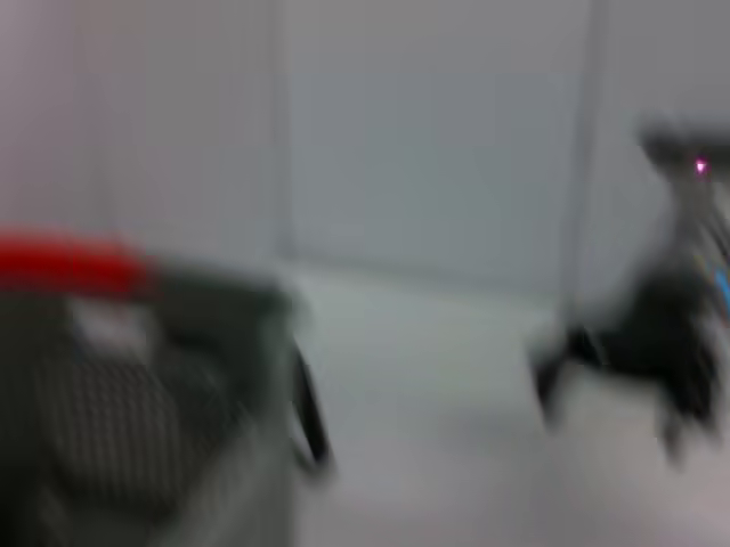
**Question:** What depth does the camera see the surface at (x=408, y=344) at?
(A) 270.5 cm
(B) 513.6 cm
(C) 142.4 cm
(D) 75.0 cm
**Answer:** (D) 75.0 cm

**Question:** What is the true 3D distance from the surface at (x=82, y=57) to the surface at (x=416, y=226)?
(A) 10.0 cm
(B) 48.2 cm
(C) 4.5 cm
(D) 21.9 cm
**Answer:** (B) 48.2 cm

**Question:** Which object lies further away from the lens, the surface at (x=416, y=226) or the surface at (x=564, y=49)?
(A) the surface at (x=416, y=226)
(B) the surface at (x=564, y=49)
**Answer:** (A) the surface at (x=416, y=226)

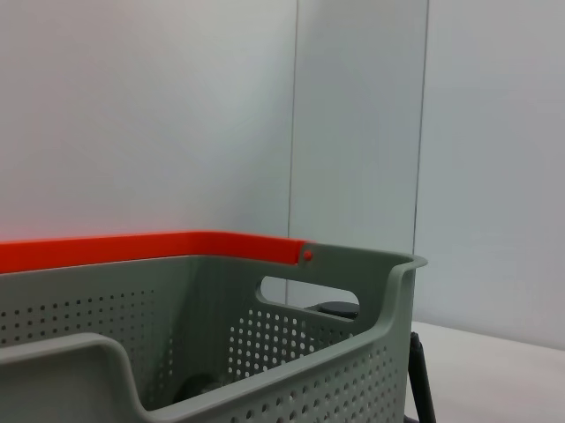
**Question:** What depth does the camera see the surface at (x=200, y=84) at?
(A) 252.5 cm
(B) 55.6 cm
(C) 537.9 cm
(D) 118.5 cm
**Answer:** (B) 55.6 cm

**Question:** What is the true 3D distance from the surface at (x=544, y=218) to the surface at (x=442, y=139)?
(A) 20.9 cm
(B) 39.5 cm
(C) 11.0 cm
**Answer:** (A) 20.9 cm

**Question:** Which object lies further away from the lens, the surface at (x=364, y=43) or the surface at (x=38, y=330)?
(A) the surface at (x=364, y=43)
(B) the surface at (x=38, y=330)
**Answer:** (A) the surface at (x=364, y=43)

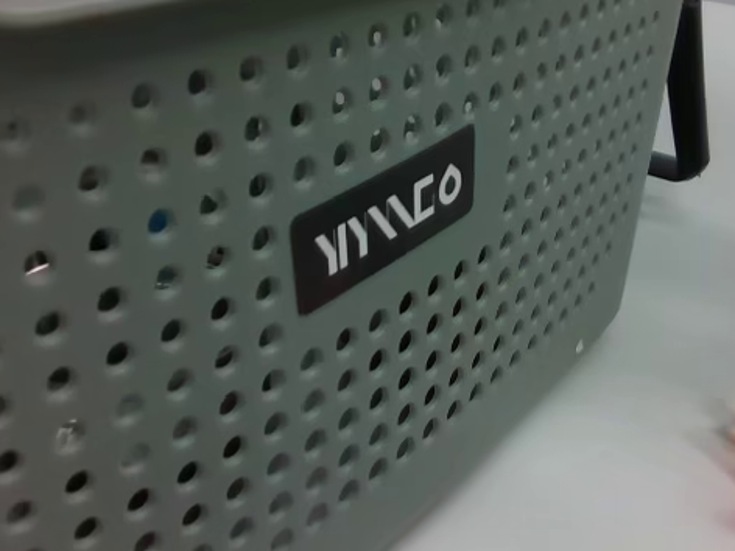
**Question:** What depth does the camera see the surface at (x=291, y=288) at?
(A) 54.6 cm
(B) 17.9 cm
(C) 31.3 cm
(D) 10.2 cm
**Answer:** (B) 17.9 cm

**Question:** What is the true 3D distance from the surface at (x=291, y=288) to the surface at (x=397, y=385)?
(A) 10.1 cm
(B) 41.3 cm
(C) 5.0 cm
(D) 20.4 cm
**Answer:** (C) 5.0 cm

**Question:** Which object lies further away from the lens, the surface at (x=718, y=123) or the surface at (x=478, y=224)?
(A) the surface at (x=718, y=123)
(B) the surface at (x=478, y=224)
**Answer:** (A) the surface at (x=718, y=123)

